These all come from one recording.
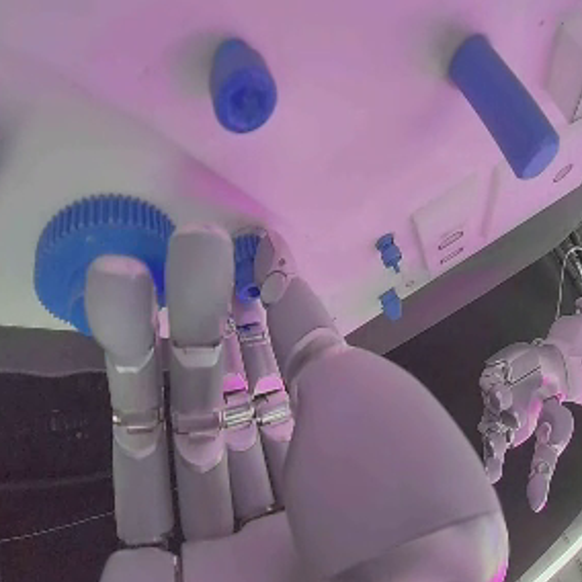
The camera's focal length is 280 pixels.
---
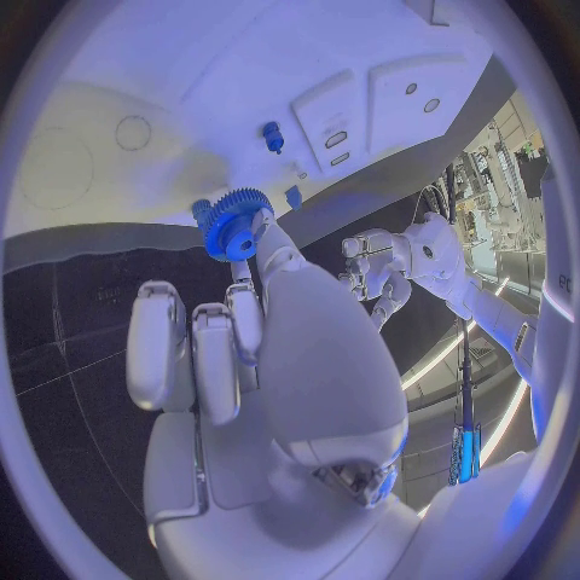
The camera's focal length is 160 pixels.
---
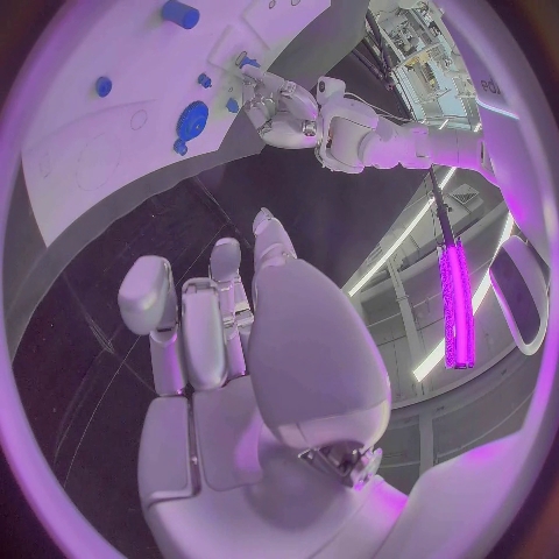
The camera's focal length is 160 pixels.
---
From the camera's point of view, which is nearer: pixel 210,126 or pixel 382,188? pixel 210,126
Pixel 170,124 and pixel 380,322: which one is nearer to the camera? pixel 170,124
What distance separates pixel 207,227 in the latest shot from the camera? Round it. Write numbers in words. thirty-one inches
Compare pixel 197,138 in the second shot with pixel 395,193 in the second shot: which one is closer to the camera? pixel 197,138 in the second shot
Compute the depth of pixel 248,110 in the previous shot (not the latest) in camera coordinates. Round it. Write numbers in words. three inches
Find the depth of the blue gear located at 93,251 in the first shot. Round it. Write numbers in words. three inches
